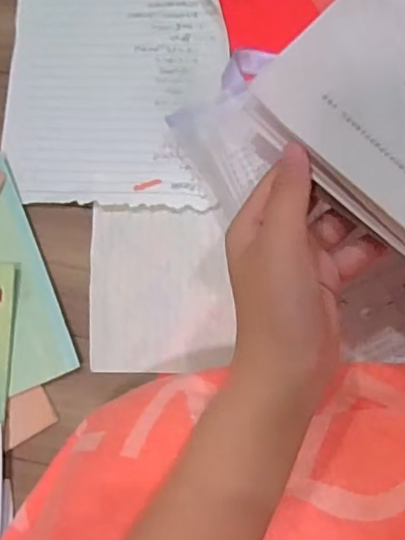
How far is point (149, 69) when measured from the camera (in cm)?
54.7

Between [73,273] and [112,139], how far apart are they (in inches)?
4.98

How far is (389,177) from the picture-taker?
292 millimetres

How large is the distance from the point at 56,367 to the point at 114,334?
0.059 m

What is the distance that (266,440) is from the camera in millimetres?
270

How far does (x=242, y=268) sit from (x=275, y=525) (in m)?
0.162

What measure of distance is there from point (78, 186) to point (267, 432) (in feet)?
1.104

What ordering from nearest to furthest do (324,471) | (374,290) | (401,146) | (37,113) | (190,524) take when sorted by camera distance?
(190,524), (401,146), (324,471), (374,290), (37,113)

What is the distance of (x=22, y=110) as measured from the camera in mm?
563

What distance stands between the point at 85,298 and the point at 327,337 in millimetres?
287

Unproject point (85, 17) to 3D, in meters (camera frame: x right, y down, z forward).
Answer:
(-0.105, -0.227, 0.567)

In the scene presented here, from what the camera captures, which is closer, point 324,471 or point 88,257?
point 324,471

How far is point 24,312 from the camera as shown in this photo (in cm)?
51.9

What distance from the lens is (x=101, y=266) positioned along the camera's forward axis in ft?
1.705

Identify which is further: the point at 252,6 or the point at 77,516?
the point at 252,6

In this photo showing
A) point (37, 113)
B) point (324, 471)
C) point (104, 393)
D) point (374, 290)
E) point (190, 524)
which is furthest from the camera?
point (37, 113)

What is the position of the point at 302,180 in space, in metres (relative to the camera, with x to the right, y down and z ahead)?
(0.049, -0.043, 0.283)

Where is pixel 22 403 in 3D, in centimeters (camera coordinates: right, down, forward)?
(-16.1, 12.0, 50.9)

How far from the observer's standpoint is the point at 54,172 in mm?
540

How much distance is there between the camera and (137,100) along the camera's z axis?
546mm

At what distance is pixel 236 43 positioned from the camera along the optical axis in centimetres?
52.2

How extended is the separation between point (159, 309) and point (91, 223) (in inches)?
3.99

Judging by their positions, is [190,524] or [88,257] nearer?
[190,524]
